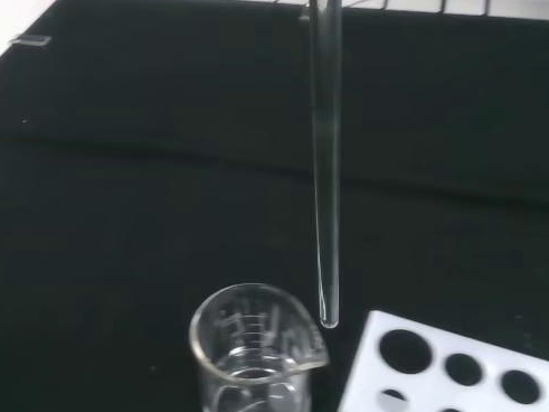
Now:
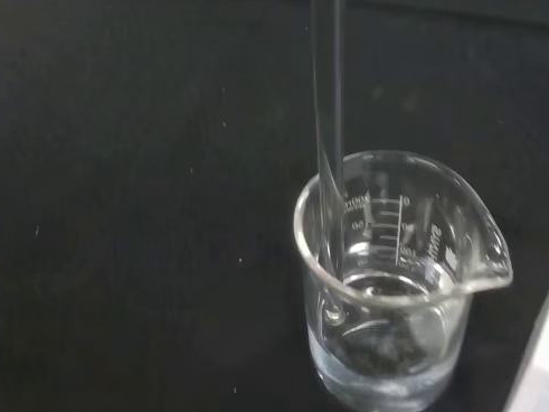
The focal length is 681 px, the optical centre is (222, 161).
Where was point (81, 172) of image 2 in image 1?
[21, 309]
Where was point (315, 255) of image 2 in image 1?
[208, 357]
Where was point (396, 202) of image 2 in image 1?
[257, 316]
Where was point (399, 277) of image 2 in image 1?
[266, 369]
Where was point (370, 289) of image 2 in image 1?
[244, 376]
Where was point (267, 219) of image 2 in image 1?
[171, 336]
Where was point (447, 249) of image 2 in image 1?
[294, 347]
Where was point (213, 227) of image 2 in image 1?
[130, 345]
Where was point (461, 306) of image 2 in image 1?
[301, 380]
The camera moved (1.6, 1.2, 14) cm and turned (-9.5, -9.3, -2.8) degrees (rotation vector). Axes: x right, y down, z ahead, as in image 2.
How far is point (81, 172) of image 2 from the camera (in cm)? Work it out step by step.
Same point in image 1: (21, 309)
Lens distortion: small
With the camera's turn undone = (21, 309) rotated by (9.5, 9.3, 2.8) degrees = (136, 184)
Disparity in x = 136 - 81 = 55 px
Pixels from centre = 136 - 222 = -86 px
Depth = (focal length × move right - pixels from centre × move ahead) / disparity = (681 × 1.6 - (-86) × 14) / 55 = (1089.6 - (-1204)) / 55 = 2293.6 / 55 = 41.7 cm
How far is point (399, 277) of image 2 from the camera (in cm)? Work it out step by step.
Same point in image 1: (266, 369)
Lens distortion: small
With the camera's turn undone = (266, 369) rotated by (9.5, 9.3, 2.8) degrees = (368, 258)
Disparity in x = 368 - 399 = -31 px
Pixels from centre = 368 - 222 = 146 px
Depth = (focal length × move right - pixels from centre × move ahead) / disparity = (681 × 1.6 - 146 × 14) / (-31) = (1089.6 - 2044) / (-31) = -954.4 / (-31) = 30.8 cm
